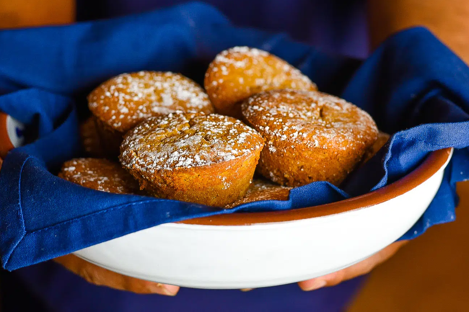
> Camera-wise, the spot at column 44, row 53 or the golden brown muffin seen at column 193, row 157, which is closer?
The golden brown muffin seen at column 193, row 157.
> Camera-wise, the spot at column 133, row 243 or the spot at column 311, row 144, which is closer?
The spot at column 133, row 243.
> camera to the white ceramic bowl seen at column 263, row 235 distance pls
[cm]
Roughly 29.7 centimeters.
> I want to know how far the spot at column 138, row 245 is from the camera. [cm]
Roughly 30.9 centimeters.
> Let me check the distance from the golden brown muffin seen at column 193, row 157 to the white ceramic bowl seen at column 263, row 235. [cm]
Roughly 6.4 centimeters.
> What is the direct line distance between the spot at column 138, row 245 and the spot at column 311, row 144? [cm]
Roughly 11.8 centimeters.
